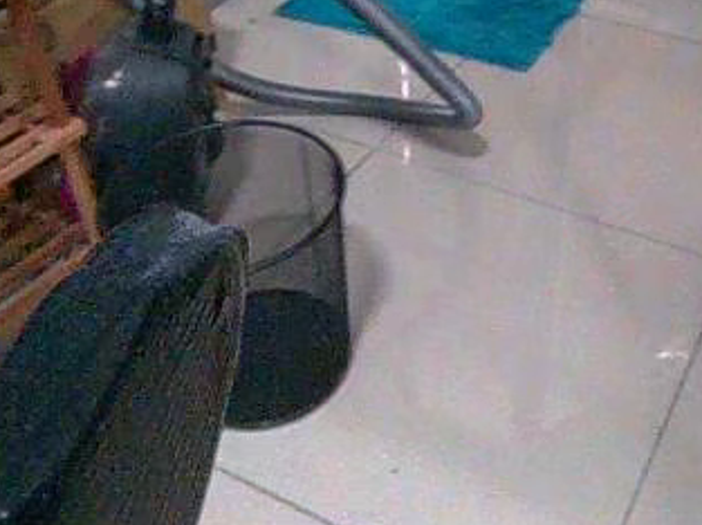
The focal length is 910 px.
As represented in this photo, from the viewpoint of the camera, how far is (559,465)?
3.109ft

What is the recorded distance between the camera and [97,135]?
3.524 ft

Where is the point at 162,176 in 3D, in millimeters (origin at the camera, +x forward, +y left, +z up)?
(1116, 218, 104)

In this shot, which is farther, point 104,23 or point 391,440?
point 104,23

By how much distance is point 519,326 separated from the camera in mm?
1079

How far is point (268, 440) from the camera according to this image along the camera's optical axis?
1.016 metres

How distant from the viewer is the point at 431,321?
3.613ft

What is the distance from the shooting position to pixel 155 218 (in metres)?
0.096

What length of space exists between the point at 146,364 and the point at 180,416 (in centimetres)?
1.2

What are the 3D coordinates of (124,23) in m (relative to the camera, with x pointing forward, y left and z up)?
(1.107, 0.264, 0.282)

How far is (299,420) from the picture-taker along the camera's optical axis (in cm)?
102.9

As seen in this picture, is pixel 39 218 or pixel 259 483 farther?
pixel 39 218

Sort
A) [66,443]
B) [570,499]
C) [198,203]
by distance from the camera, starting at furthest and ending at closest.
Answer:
[198,203], [570,499], [66,443]

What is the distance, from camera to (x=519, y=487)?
3.074ft

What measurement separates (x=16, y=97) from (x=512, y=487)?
2.257 ft

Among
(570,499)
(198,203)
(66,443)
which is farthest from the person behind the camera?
(198,203)

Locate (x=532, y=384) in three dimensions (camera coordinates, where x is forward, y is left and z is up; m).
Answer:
(1.020, -0.203, -0.136)

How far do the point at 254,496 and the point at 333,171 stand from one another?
33.7 cm

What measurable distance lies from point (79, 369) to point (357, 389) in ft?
3.228

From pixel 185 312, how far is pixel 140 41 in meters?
1.057

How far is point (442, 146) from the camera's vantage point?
4.374ft

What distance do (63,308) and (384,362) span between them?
0.999 meters

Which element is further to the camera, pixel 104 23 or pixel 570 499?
pixel 104 23
